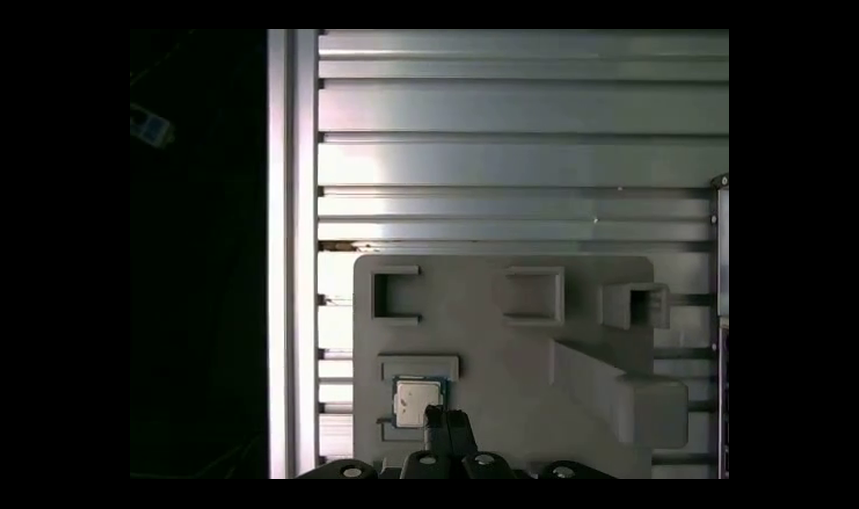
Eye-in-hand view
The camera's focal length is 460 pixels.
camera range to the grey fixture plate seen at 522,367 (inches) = 12.9
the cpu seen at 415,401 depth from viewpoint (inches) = 12.3
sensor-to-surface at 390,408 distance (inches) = 12.6
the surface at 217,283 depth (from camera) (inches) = 45.9
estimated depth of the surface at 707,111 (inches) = 13.6
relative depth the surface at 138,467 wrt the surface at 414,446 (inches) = 32.6
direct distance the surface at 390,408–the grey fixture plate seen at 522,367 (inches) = 3.9
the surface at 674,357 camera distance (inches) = 13.2
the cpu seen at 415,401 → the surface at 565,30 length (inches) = 11.4
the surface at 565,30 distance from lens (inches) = 13.7
